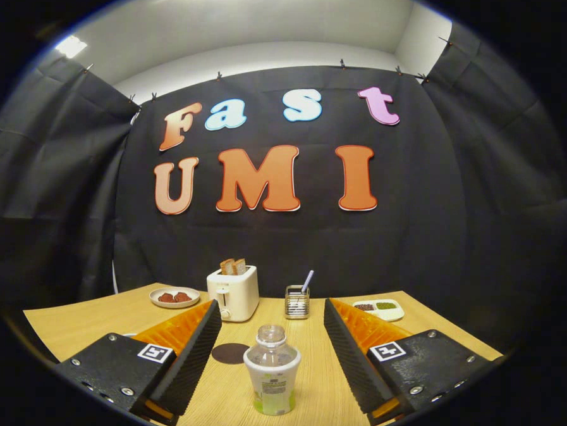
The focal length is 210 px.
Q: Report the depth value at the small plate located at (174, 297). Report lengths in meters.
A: 0.554 m, roughly.
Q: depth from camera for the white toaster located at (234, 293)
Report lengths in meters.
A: Looks like 0.475 m.
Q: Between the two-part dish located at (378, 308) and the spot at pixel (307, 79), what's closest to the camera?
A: Going with the two-part dish located at (378, 308).
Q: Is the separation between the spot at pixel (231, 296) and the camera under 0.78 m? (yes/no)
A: yes
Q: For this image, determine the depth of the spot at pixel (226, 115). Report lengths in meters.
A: I'd estimate 0.874 m.
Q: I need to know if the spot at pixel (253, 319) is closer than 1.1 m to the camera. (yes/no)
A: yes
